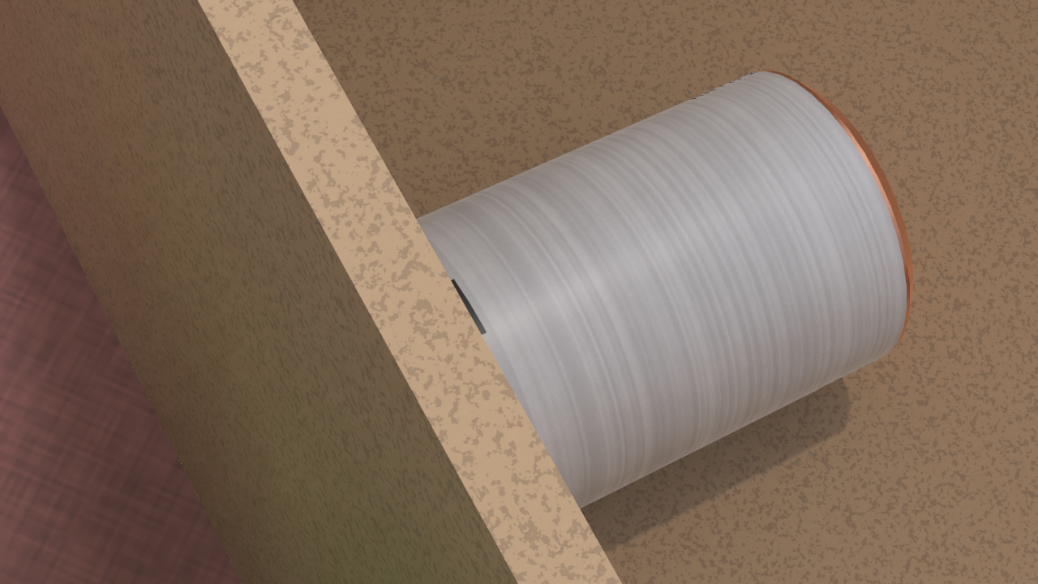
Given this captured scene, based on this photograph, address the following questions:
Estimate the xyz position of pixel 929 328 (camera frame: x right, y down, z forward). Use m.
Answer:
(0.104, 0.009, 0.520)

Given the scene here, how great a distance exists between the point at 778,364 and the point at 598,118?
10.7 cm

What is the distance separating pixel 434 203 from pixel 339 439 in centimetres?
20.6

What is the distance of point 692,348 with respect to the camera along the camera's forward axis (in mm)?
435

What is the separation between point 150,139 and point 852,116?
245mm

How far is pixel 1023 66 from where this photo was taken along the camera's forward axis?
1.822 ft

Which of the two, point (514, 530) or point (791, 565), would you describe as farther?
point (791, 565)

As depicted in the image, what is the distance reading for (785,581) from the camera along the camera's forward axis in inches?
19.21

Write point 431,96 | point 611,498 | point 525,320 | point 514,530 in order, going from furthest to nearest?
1. point 431,96
2. point 611,498
3. point 525,320
4. point 514,530

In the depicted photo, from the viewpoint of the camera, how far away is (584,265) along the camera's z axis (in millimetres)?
430

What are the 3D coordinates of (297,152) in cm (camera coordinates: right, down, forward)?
(-2.9, -1.9, 27.2)

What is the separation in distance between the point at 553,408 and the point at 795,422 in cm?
10.1

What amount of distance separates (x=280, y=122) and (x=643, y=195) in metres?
0.18

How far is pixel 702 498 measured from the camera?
493mm

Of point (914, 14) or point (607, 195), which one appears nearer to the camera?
point (607, 195)

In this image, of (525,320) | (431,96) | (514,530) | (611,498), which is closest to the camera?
(514,530)

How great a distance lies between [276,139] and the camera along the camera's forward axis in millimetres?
272

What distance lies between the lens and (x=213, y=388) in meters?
0.40

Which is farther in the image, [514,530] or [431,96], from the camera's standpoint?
[431,96]

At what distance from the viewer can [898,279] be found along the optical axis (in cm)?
45.5

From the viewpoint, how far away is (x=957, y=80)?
55.0 centimetres

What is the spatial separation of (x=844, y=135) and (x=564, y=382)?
8.7 centimetres

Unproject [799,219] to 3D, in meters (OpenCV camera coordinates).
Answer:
(0.061, -0.016, 0.443)
